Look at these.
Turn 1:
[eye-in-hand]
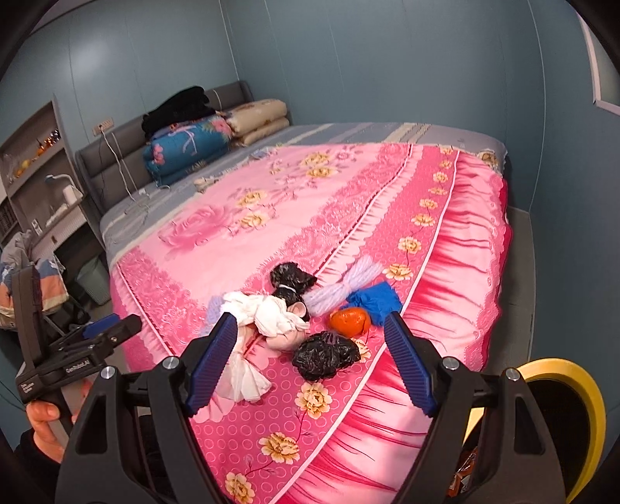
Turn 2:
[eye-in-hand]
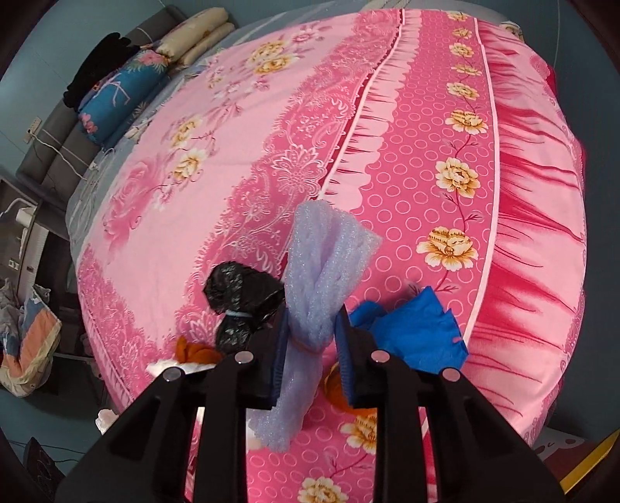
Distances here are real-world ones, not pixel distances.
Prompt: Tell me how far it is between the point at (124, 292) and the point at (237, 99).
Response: Approximately 46.1 centimetres.

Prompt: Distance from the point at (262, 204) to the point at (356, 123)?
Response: Approximately 16.0 centimetres.

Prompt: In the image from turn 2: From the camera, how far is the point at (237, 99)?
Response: Roughly 42.7 centimetres.

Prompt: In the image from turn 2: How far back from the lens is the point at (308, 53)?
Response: Estimated at 40.4 centimetres.

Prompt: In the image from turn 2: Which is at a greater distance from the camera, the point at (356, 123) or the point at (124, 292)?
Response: That's the point at (124, 292).

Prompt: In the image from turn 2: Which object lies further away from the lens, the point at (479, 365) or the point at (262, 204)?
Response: The point at (262, 204) is farther.

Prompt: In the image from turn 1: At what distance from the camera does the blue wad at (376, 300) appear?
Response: Somewhere near 34.3 centimetres.

